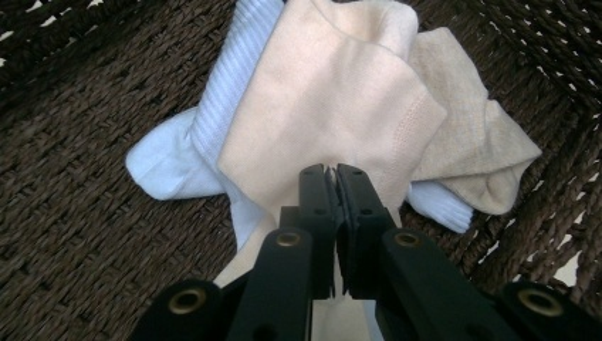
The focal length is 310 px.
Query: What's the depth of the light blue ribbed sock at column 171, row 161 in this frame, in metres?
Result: 0.151 metres
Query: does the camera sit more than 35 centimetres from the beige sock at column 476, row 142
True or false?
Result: false
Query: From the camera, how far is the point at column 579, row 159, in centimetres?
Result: 17.2 centimetres
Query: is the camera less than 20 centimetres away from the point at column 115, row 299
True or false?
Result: true
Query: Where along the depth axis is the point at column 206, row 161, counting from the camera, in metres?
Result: 0.147 metres
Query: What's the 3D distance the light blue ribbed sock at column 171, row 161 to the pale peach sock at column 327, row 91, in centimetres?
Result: 8.2 centimetres
